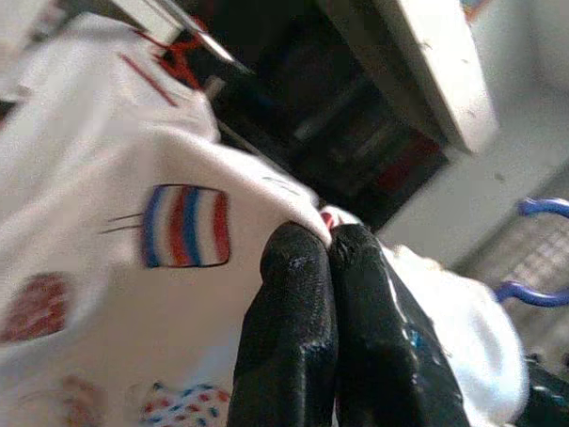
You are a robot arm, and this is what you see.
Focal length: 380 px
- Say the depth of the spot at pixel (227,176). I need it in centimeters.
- That's 10.2 cm.
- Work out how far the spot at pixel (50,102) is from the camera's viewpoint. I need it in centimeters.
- It's about 75.9 cm away.
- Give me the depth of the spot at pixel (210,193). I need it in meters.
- It's about 0.106 m away.
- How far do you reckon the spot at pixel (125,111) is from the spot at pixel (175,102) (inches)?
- My estimate is 4.0 in.
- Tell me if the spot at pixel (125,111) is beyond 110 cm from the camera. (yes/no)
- No.
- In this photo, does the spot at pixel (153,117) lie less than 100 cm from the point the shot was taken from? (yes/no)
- Yes.
